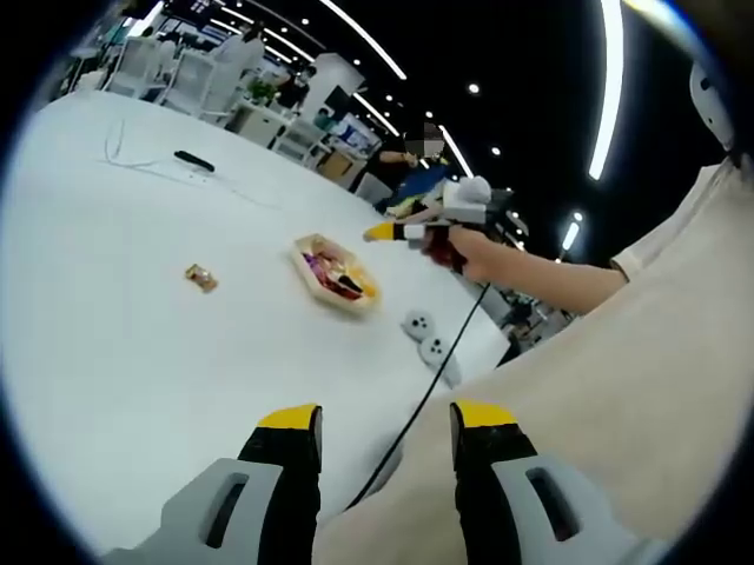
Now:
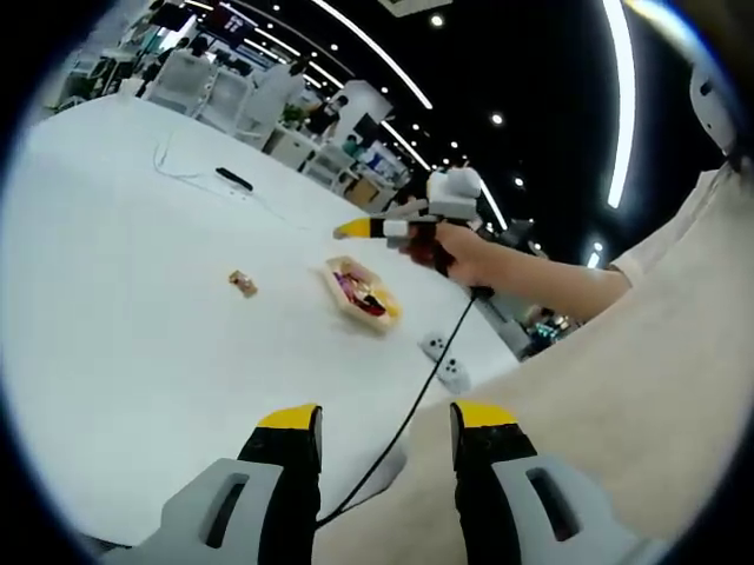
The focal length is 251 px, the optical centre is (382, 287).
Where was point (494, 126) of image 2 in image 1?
[471, 95]
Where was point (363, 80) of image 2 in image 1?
[334, 53]
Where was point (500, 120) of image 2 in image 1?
[477, 89]
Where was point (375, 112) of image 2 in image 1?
[346, 84]
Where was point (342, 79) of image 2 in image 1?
[313, 53]
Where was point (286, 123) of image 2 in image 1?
[255, 99]
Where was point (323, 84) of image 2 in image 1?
[293, 59]
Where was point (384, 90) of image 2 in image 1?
[356, 62]
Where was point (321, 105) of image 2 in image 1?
[289, 78]
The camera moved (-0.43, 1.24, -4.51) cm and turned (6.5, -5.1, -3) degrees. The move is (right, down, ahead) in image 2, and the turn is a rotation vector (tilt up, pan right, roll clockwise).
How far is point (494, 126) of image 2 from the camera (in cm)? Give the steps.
In image 1: (471, 95)
Lens distortion: too large to triangulate
Depth by eye ≈ 323.4 cm
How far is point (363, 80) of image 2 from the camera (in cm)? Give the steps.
In image 1: (334, 53)
Lens distortion: too large to triangulate
Depth by eye ≈ 422.3 cm
